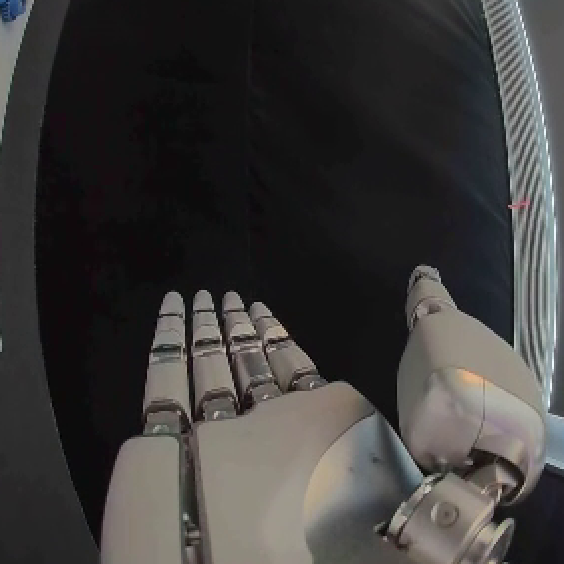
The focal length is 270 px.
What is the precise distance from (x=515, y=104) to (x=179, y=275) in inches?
66.28

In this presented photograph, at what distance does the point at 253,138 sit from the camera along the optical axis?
63.4 cm

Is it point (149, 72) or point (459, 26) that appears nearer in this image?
point (149, 72)

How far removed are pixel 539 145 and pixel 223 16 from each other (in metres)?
1.526

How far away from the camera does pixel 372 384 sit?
77.2cm

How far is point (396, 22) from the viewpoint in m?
0.758

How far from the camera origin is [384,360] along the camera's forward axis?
0.790 meters

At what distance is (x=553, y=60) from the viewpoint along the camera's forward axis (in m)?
0.716

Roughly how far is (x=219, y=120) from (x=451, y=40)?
113.4 centimetres

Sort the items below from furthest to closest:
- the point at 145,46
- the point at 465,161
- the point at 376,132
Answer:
the point at 465,161
the point at 376,132
the point at 145,46

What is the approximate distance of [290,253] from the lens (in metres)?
0.683

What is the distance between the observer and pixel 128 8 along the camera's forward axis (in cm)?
49.8

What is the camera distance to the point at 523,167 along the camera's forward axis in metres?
0.958

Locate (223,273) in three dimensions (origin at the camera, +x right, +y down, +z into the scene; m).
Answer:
(-0.138, -0.015, 0.633)

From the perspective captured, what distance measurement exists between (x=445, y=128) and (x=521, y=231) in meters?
0.658

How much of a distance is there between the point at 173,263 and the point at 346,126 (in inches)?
21.97

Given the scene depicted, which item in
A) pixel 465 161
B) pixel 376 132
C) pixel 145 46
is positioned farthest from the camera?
pixel 465 161

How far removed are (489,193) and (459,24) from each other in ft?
2.418

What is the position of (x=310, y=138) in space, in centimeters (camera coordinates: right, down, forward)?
(7.3, -31.2, 68.2)

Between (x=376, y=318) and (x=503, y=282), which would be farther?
(x=503, y=282)

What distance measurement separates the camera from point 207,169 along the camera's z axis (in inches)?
23.88

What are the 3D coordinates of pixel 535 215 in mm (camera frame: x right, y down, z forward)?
(1260, -225, 937)

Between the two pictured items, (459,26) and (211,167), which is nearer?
(211,167)
